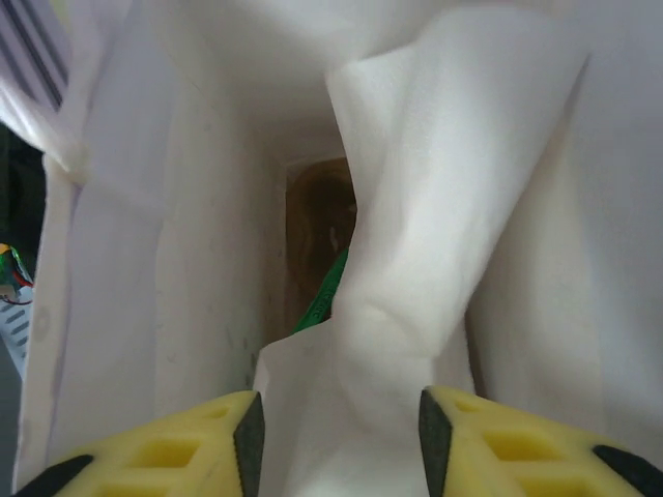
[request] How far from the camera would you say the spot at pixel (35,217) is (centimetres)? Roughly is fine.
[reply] about 31 cm
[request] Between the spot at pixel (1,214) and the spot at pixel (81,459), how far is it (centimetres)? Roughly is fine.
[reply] about 30 cm
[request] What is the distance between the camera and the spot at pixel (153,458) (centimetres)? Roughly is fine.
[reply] about 7 cm
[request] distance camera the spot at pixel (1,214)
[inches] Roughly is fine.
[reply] about 11 in
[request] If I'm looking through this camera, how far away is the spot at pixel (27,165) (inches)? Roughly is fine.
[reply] about 13 in
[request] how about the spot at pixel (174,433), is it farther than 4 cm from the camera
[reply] yep
